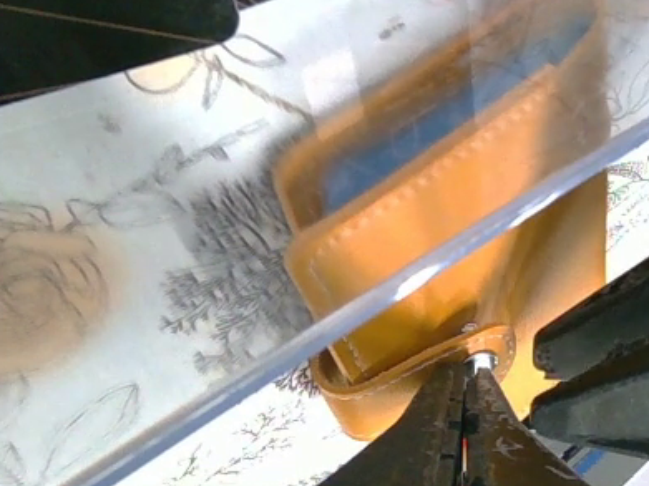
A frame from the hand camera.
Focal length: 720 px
The depth of point (600, 213) minus the depth of point (535, 407) comes out to 2.7 cm.
The depth of point (173, 483) minus the depth of point (409, 463) comes out to 6.1 cm.
The camera sees point (482, 296) at a depth of 14.4 cm.
The picture puts point (590, 203) at a depth of 16.5 cm.
